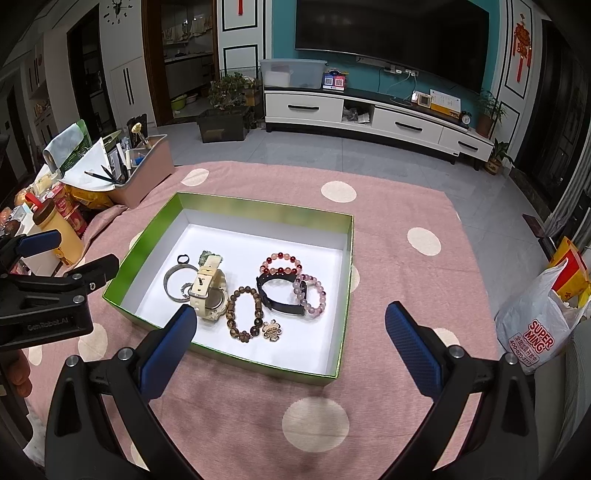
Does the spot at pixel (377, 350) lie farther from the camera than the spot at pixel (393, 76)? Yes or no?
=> No
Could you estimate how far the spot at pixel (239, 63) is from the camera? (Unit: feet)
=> Approximately 4.9 feet.
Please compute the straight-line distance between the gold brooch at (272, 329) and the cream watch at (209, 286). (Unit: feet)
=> Estimated: 0.3 feet.
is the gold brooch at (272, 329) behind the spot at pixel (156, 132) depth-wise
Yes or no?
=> No
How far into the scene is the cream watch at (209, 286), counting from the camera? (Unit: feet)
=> It's roughly 0.8 feet from the lens.
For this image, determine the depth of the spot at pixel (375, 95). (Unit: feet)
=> Around 4.8 feet.
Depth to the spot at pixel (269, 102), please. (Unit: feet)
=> Roughly 5.0 feet.
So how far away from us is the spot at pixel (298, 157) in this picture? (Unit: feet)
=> Its depth is about 4.8 feet.
